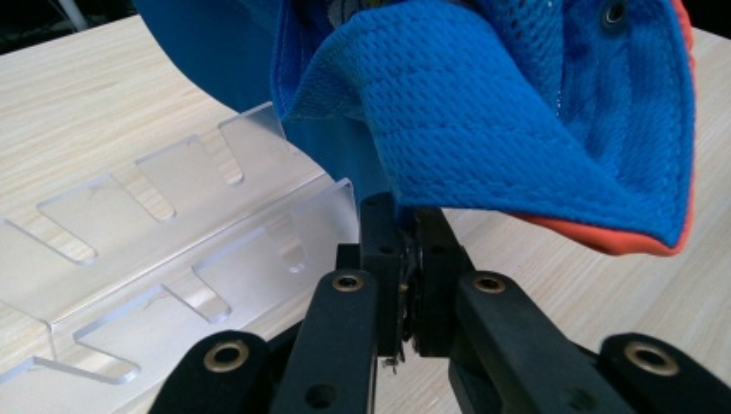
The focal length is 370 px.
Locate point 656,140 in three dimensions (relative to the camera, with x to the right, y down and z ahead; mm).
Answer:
(57, -13, 72)

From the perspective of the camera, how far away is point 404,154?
0.219 ft

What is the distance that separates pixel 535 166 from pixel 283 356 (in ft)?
0.18

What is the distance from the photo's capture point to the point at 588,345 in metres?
0.17

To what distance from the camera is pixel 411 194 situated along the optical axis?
67 mm

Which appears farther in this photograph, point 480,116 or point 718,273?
point 718,273

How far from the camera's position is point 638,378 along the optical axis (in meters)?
0.05

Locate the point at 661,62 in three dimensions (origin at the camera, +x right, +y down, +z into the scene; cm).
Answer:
(5.8, -2.8, 7.2)

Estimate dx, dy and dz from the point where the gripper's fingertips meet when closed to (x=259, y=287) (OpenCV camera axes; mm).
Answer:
(-56, 29, 51)

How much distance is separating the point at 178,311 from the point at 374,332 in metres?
0.11

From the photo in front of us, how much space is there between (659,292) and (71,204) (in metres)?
0.28

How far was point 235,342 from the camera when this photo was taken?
0.197 feet

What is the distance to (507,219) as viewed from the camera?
22.0 centimetres

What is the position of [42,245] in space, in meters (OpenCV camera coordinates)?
(-0.135, 0.017, 0.155)

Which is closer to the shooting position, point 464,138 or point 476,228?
point 464,138

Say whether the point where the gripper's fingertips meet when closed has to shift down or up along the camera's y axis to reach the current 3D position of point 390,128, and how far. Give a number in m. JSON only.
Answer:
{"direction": "up", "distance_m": 0.021}

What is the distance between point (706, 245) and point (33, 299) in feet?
1.13

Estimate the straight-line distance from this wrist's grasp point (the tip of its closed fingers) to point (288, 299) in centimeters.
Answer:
10.0

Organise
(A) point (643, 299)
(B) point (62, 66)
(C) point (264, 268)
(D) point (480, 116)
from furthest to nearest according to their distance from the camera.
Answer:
(B) point (62, 66)
(A) point (643, 299)
(C) point (264, 268)
(D) point (480, 116)

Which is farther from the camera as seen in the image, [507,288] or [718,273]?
[718,273]

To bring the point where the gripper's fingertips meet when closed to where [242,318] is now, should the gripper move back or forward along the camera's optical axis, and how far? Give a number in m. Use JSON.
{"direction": "forward", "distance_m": 0.060}

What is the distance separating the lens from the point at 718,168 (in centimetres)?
24.2

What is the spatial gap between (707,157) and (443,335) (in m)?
0.28

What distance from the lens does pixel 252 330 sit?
0.18 metres

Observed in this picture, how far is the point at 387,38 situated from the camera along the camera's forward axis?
0.214ft

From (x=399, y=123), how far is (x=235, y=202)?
0.533ft

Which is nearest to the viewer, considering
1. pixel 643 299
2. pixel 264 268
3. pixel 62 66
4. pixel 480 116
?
pixel 480 116
